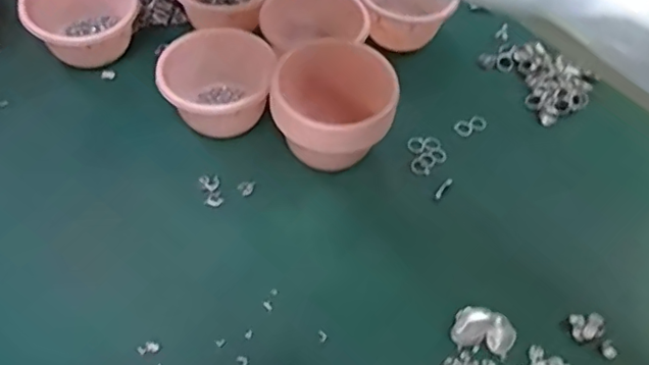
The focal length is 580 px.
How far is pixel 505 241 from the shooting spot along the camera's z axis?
0.714 m

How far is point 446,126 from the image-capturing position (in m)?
0.811

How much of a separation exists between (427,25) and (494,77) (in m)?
0.131

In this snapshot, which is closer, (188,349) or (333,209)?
(188,349)

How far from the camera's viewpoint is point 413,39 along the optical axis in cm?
85.6

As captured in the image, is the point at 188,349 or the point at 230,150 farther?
the point at 230,150

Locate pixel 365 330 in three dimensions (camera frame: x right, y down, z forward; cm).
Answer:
(4.6, 16.4, 64.0)

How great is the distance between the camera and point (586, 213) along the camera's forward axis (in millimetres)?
745

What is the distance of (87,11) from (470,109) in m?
0.580

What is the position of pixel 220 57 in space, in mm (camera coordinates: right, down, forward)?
(-146, -176, 815)

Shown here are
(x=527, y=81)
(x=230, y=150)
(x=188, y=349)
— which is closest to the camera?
(x=188, y=349)

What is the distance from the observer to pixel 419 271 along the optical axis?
0.687 metres

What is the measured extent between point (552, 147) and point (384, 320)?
0.358 meters

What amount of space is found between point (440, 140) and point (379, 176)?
10.8 cm

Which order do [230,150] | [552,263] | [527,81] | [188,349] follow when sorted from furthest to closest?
[527,81] → [230,150] → [552,263] → [188,349]

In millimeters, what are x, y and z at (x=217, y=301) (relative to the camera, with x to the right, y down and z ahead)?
(-119, 133, 648)

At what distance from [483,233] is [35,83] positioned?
640mm

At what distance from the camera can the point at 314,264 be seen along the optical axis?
68.0 centimetres

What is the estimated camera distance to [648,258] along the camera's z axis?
70.2 cm

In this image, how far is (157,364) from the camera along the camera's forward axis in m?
0.605

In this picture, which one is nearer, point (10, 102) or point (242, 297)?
point (242, 297)

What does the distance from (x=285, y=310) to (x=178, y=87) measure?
1.139ft

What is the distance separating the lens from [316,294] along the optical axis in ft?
2.171
